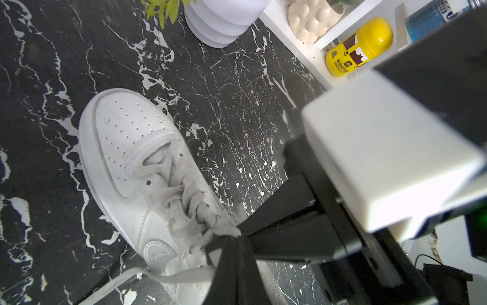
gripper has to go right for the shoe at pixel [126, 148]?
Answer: No
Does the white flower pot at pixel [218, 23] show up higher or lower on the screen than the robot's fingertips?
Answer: Higher
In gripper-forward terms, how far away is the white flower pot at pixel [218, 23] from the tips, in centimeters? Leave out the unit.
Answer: 22.4
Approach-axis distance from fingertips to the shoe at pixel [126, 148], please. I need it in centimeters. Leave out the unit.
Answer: 7.4
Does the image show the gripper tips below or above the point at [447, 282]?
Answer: Above
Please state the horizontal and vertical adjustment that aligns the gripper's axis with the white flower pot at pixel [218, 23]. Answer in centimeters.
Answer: left by 2.7, then up by 12.7
